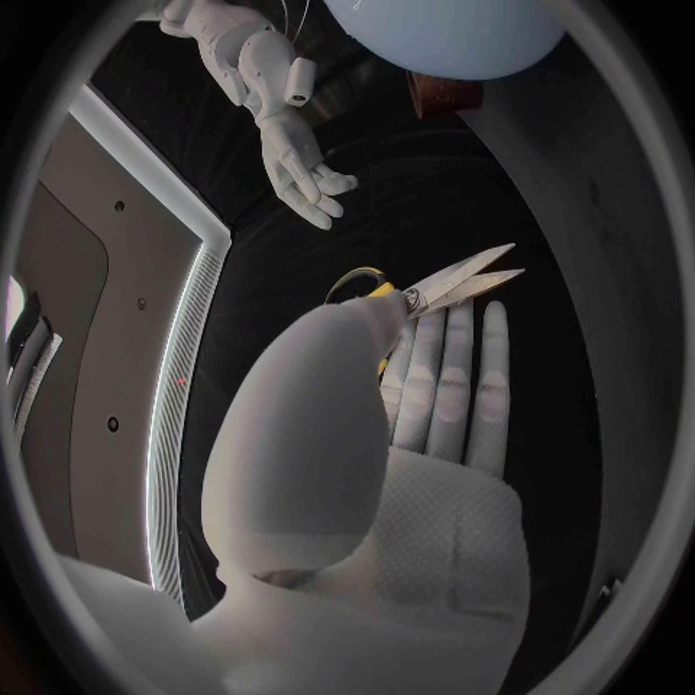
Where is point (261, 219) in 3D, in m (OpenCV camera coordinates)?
(-0.663, -0.773, 1.255)

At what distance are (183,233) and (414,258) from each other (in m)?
1.60

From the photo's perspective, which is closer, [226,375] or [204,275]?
[226,375]

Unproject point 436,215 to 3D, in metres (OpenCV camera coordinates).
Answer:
(0.302, -0.373, 0.582)

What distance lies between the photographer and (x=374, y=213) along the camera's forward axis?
0.72m

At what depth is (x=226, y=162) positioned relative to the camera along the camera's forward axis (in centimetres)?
96.1

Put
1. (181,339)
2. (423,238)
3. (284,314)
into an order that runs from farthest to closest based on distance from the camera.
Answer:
(181,339)
(284,314)
(423,238)

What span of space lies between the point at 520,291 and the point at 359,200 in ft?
2.28

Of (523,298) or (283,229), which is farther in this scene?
(283,229)

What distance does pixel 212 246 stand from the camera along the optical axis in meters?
1.27

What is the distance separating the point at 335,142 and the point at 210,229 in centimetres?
111.5

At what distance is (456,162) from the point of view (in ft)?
1.95

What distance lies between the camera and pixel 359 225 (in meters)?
0.74

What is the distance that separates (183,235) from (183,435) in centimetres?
115.6

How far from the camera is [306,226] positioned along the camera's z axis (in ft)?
3.02

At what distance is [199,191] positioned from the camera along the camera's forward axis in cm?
109.4

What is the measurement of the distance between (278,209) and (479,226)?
3.932 ft

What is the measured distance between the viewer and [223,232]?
135.6cm

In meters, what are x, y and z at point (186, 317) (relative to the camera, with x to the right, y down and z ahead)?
(-1.182, -0.176, 1.113)

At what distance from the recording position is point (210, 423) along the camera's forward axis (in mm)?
874

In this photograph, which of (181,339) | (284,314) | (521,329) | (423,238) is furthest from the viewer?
(181,339)

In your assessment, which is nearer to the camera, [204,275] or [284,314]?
[284,314]

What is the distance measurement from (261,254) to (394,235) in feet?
2.75
